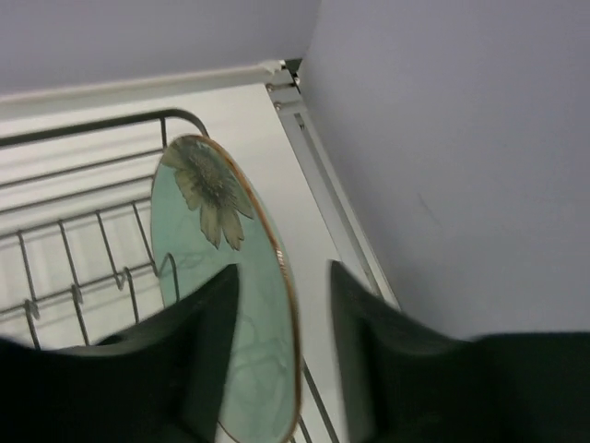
Input: Give the depth of the spot at pixel column 282, row 215 relative to the camera. Measure in centimeters. Round it.
Output: Approximately 38 cm.
Input: Is the spot at pixel column 309, row 391 nearer to the camera than the spot at pixel column 525, row 274, or the other way round?
Output: The spot at pixel column 525, row 274 is in front.
Input: What's the depth of the spot at pixel column 536, row 194 in this frame? Measure in centimeters. Round it.
Output: I'd say 24 cm.
Input: Does the gap between the lens and the spot at pixel column 127, row 226 exceed 20 cm? (Y/N)
Output: Y
Input: what is distance between the spot at pixel column 436, row 131 and the spot at pixel column 525, row 274
Measure in centimeters. Round it.
Output: 13 cm or so.
